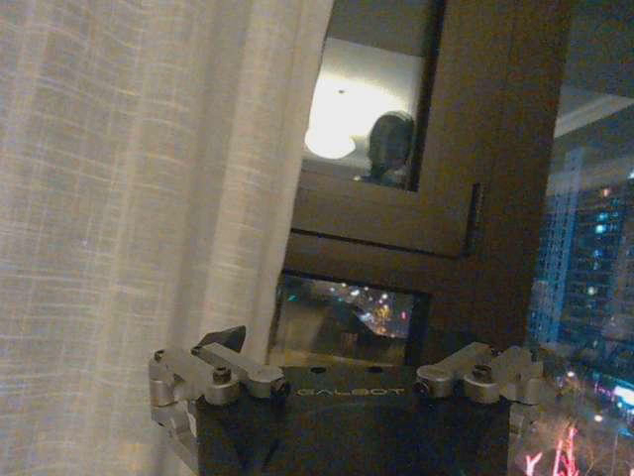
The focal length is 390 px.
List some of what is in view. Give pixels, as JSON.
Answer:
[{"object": "curtain", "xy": [129, 217]}]

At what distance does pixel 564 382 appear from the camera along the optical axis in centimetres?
56.0
